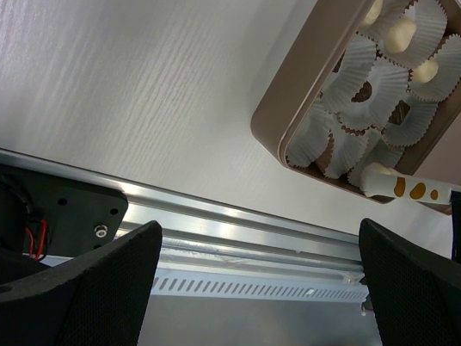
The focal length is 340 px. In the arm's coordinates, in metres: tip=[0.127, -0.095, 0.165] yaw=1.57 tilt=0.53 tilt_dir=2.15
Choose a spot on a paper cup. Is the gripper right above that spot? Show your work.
Paper cup: pixel (451, 57)
Going straight down, the gripper lands at: (169, 102)
Offset right in the picture: about 0.295 m
Offset up in the picture: about 0.004 m
Picture right, in the arm's axes = (cos(yaw), sin(yaw)) = (cos(1.57), sin(1.57)) = (0.001, 1.000)
Picture up, in the arm's axes = (-sin(yaw), cos(yaw)) = (-1.000, 0.001)
Move = offset right * picture right + offset up * picture up = 0.295 * (0.001, 1.000) + 0.004 * (-1.000, 0.001) = (-0.004, 0.295) m
New position = tip + move = (0.127, -0.095) + (-0.004, 0.295) = (0.123, 0.200) m
Distance to move = sqrt((-0.004)^2 + 0.295^2) = 0.295 m
Lined up (within 0.02 m)? 0.295 >= 0.02, so no
